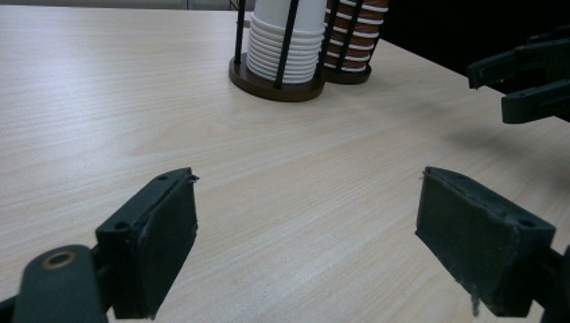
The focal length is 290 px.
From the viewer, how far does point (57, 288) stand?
0.165ft

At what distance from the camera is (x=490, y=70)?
0.278 meters

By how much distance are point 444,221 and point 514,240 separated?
2.3 cm

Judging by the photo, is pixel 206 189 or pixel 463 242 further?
pixel 206 189

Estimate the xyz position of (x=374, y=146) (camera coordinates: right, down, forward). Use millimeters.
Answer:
(80, -13, 255)

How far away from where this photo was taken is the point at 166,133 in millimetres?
216

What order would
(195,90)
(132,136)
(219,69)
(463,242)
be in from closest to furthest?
(463,242)
(132,136)
(195,90)
(219,69)

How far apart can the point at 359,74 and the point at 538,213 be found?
8.93 inches

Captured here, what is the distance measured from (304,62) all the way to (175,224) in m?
0.246

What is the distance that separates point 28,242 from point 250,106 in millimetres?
185

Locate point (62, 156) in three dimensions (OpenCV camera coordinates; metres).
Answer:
(-0.137, -0.003, 0.178)

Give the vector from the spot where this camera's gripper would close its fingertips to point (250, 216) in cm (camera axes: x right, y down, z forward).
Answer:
(-3.0, 2.5, 5.6)

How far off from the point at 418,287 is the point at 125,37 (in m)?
0.394

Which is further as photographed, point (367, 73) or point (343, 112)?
point (367, 73)

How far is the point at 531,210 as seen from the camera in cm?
22.2

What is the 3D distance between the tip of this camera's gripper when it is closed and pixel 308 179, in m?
0.091

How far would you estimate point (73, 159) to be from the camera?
0.178 meters

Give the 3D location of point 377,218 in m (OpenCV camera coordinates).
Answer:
(0.060, 0.037, 0.185)

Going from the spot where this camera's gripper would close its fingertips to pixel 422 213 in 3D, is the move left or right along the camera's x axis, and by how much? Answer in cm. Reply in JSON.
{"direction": "right", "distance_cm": 3.5}

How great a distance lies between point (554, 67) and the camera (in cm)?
25.0

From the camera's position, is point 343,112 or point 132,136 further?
point 343,112

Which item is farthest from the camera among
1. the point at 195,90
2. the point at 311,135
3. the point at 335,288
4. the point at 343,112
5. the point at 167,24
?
the point at 167,24

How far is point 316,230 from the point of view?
0.552 ft

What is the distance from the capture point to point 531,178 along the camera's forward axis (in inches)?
10.27

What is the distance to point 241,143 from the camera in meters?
0.223

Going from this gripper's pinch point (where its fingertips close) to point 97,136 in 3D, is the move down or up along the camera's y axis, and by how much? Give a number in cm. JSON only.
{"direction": "up", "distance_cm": 2.3}
